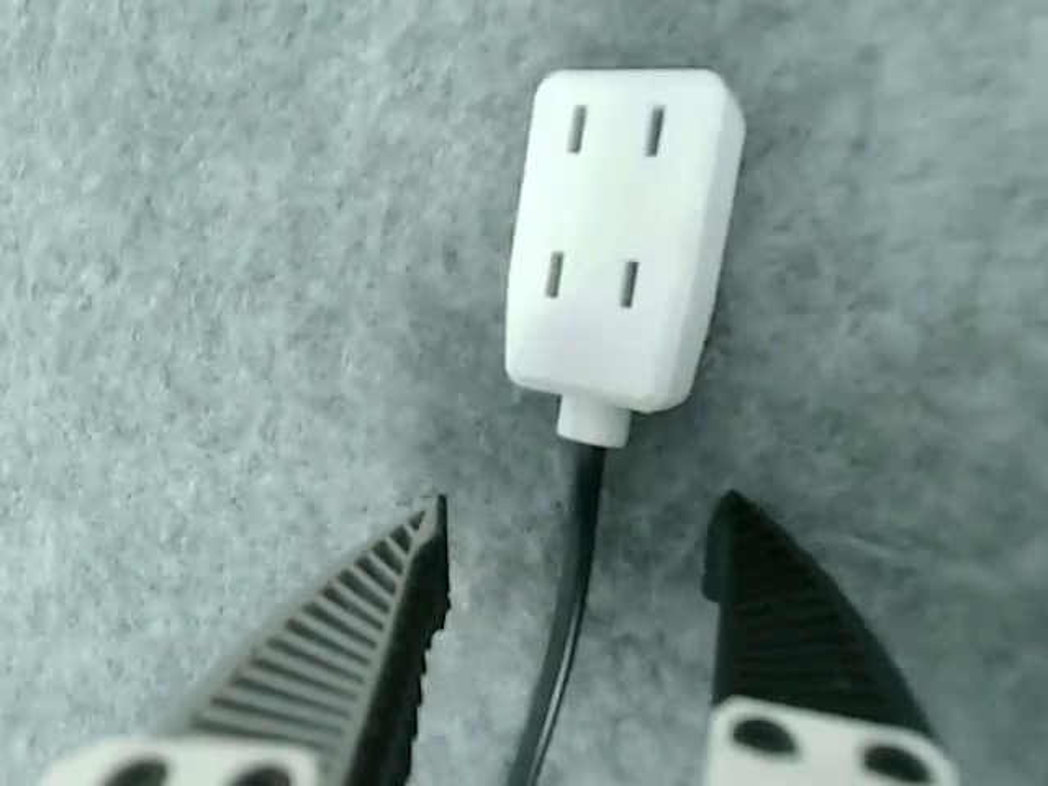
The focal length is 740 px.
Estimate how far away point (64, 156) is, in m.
0.207
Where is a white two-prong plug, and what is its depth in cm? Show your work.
Location: (634, 151)
Edges: (592, 445), (645, 70)
Apparent size = √((645 - 592)² + (445 - 70)²) = 379 px
Physical size ≈ 6.1 cm
Distance = focal length · physical size / apparent size = 740 · 6.1 / 379 = 11.9 cm
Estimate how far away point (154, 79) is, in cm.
19.2
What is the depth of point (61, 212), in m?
0.208
